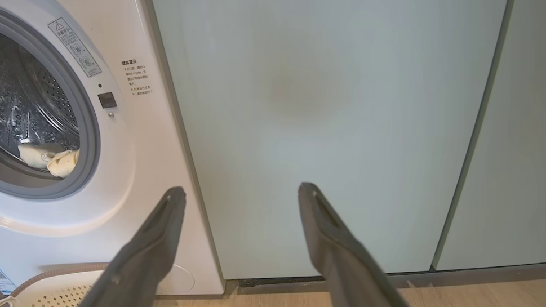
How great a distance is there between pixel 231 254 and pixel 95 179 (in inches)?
11.33

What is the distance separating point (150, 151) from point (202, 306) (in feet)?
1.319

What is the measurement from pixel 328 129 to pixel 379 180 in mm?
129

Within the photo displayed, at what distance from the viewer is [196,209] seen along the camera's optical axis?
1.542ft

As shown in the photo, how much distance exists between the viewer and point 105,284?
61mm

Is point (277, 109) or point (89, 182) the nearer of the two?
point (277, 109)

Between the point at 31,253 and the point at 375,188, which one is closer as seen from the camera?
the point at 375,188

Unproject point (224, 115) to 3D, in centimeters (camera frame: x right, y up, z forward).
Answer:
(-6.9, 5.3, 38.5)

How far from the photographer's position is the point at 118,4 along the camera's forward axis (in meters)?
0.305

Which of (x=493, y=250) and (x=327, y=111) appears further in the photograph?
(x=493, y=250)

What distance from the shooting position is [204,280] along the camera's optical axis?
57.1 cm

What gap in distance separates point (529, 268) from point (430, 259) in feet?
0.834

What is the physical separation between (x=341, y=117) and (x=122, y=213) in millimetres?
405

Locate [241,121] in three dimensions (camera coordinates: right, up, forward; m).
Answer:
(-0.046, 0.045, 0.392)

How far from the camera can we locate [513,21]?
0.351 metres

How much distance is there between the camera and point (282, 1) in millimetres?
320

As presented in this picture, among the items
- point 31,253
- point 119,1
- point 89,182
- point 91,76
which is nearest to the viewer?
point 119,1

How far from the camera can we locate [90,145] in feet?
1.361

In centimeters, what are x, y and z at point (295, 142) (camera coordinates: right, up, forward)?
(3.2, 1.6, 41.3)

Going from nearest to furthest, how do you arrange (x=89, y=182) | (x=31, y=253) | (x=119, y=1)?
(x=119, y=1)
(x=89, y=182)
(x=31, y=253)

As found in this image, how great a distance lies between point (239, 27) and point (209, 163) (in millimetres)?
201

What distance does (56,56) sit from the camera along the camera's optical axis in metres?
0.346

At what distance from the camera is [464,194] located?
482mm
